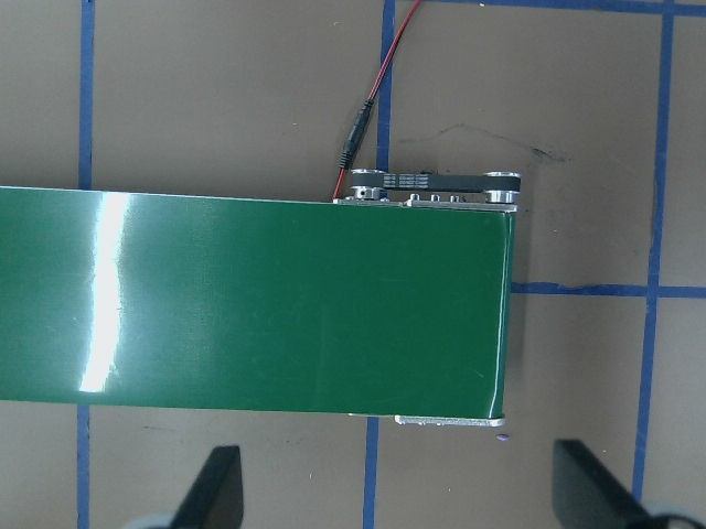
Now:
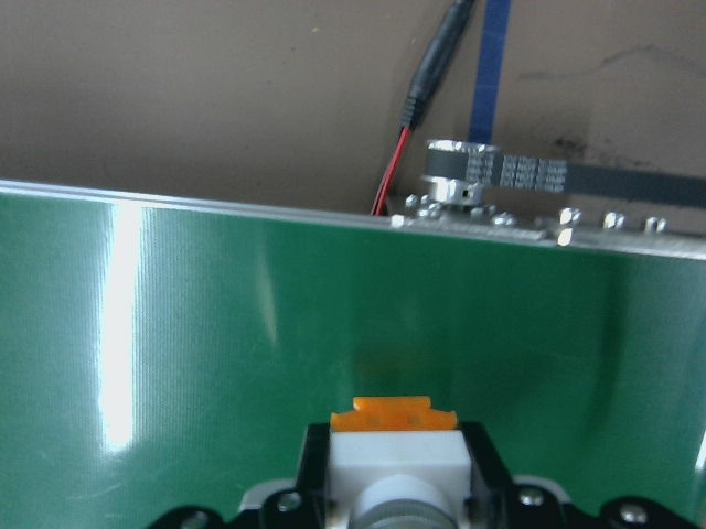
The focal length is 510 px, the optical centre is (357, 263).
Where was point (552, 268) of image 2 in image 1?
[407, 219]
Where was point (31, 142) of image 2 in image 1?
[147, 185]
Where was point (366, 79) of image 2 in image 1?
[322, 146]
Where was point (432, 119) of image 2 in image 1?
[357, 163]
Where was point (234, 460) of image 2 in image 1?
[263, 327]
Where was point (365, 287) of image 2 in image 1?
[323, 233]
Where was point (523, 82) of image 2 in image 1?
[401, 143]
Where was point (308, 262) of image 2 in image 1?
[296, 223]
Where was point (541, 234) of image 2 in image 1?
[400, 204]
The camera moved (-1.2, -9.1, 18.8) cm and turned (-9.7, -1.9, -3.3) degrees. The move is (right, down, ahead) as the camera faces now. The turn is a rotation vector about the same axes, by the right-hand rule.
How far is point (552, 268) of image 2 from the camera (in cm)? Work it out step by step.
In image 1: (407, 219)
Lens distortion: small
Without the rotation = (407, 219) rotated by (9.7, 1.9, 3.3) degrees = (431, 133)
Disparity in y = 133 - 268 = -135 px
Pixels from centre = 133 - 263 = -130 px
Depth = (focal length * move down - pixels from centre * move ahead) / disparity = (510 * (-9.1) - (-130) * 18.8) / (-135) = (-4641 - (-2444)) / (-135) = -2197 / (-135) = 16.3 cm
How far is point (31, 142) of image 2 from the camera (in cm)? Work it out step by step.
In image 1: (147, 185)
Lens distortion: small
Without the rotation = (147, 185) rotated by (9.7, 1.9, 3.3) degrees = (165, 83)
Disparity in x = 165 - 31 = 134 px
Pixels from centre = 165 - 357 = -192 px
Depth = (focal length * move right - pixels from centre * move ahead) / disparity = (510 * (-1.2) - (-192) * 18.8) / 134 = (-612 - (-3609.6)) / 134 = 2997.6 / 134 = 22.4 cm
